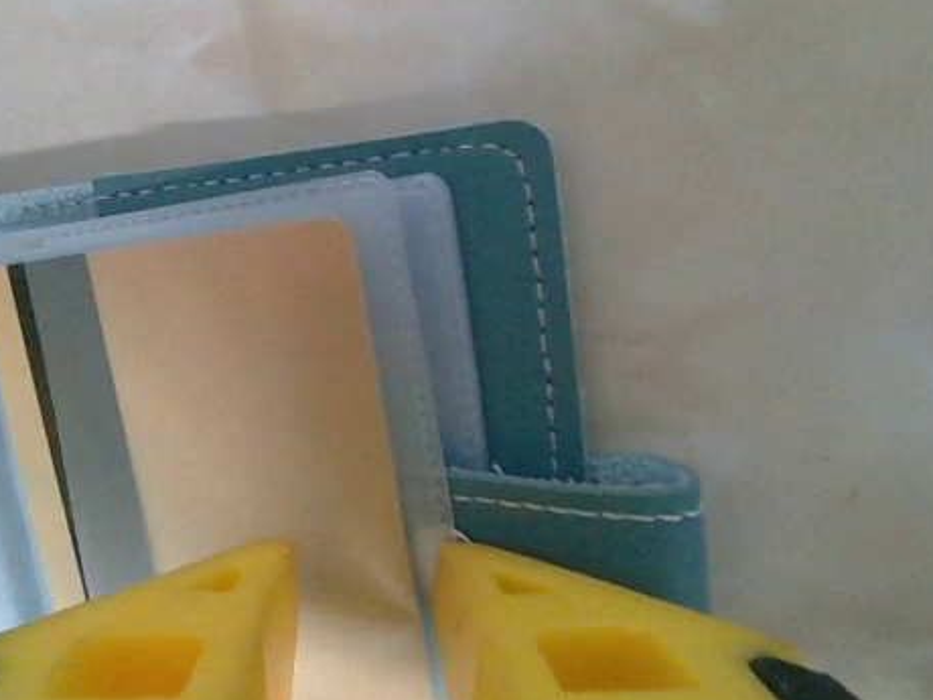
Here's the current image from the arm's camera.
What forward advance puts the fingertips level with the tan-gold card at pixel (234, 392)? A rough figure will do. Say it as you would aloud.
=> one centimetre
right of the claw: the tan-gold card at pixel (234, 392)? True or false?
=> false
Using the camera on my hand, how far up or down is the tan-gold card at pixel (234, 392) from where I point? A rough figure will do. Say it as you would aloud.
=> two centimetres up
